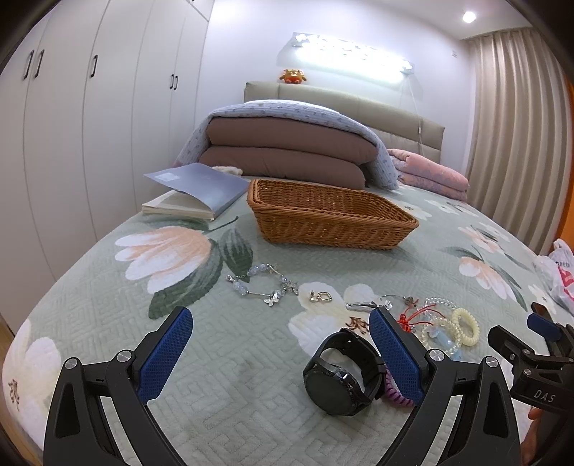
The distance between the lens and the spot at pixel (x=173, y=227) is 352 millimetres.
From the lens, the spot at pixel (x=203, y=251) is about 296 millimetres away.
distance from the spot at pixel (x=173, y=227) to the spot at pixel (x=129, y=297) is roughly 180 millimetres
The spot at pixel (x=129, y=297) sits 197 millimetres from the camera.
Of the two, the spot at pixel (x=240, y=102) and the spot at pixel (x=195, y=209), the farther is the spot at pixel (x=240, y=102).
The spot at pixel (x=234, y=99) appears at a camera distance of 1681 millimetres.
The depth of the spot at pixel (x=236, y=121) is 664 millimetres.
The estimated distance from the spot at pixel (x=240, y=102) to the spot at pixel (x=195, y=209) is 1816 millimetres.
